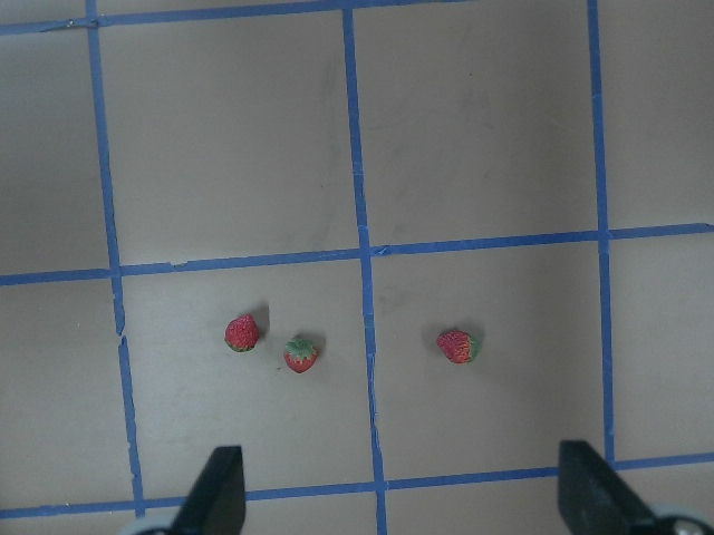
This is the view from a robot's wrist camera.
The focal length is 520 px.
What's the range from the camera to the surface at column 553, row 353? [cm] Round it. about 52 centimeters
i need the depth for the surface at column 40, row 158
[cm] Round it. about 49 centimeters
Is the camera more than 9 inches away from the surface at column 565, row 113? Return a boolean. true
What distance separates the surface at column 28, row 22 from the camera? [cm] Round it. about 48 centimeters
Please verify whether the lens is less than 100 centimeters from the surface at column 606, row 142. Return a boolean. true
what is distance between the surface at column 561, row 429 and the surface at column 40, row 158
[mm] about 577 millimeters
